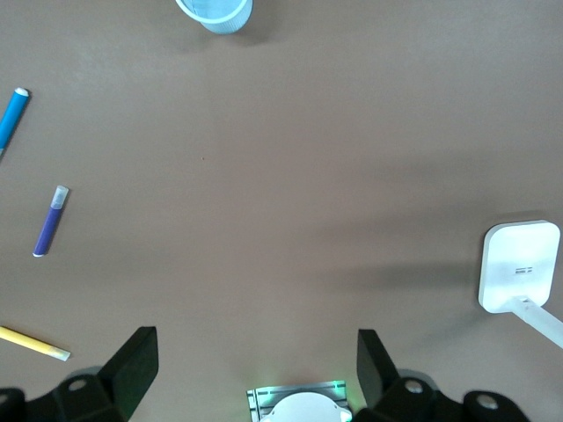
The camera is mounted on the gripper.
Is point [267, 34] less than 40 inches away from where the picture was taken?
Yes.
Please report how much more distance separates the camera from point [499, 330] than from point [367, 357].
20.1 inches.
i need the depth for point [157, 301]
23.7 inches.
